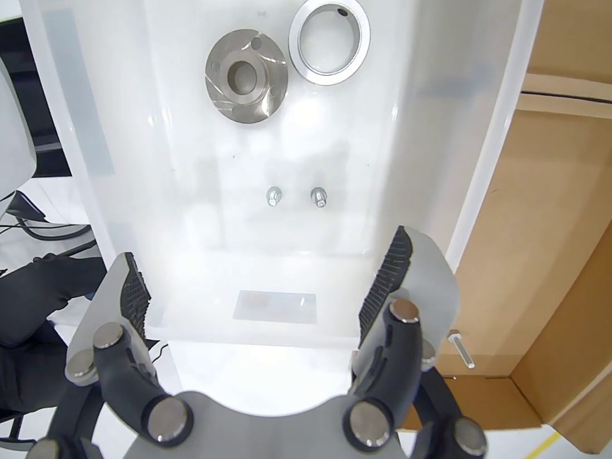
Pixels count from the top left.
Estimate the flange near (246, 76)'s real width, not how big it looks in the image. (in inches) around 2.1 inches
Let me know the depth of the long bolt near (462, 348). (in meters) around 0.272 meters
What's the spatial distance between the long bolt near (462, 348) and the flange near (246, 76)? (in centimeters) around 32.7 centimeters
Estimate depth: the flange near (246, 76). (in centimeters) around 16.7 centimeters
